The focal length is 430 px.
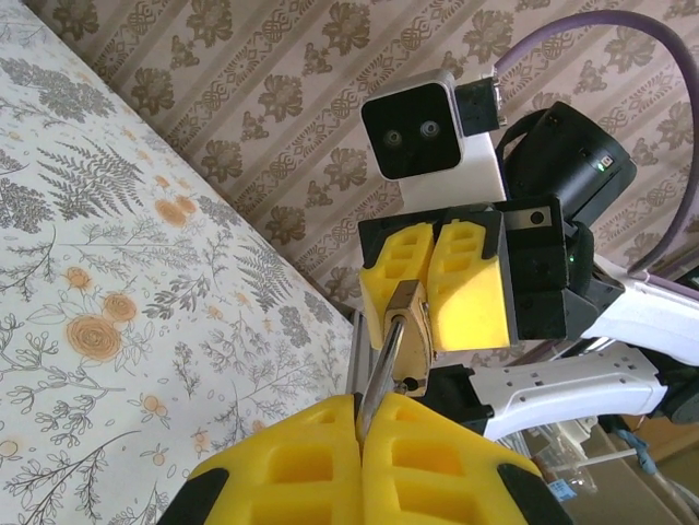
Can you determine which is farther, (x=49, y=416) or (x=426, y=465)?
(x=49, y=416)

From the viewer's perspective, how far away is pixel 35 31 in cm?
52.8

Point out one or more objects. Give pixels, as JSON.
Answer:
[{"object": "thin silver shackle", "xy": [377, 377]}]

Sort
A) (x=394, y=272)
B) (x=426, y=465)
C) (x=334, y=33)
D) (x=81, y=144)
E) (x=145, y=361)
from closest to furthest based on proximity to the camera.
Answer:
1. (x=426, y=465)
2. (x=394, y=272)
3. (x=145, y=361)
4. (x=81, y=144)
5. (x=334, y=33)

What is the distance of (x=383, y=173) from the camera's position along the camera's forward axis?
210mm

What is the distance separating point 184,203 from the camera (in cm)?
53.5

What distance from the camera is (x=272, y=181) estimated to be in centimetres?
67.1

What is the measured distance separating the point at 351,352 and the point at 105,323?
36.3cm

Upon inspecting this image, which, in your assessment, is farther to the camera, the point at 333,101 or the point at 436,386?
the point at 333,101

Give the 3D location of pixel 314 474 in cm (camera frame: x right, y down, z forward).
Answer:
(-0.7, 3.6, 7.2)

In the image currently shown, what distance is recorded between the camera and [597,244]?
2.216 feet

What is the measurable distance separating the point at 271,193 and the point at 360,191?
0.470 ft

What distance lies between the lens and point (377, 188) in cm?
66.1

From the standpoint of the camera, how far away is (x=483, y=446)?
6.8 cm

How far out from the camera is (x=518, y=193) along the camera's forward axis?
0.258m

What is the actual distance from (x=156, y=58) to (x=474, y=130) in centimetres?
59.4

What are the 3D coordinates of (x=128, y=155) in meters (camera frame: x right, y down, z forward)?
(-0.271, -0.129, 0.508)

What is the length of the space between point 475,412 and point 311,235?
401 mm
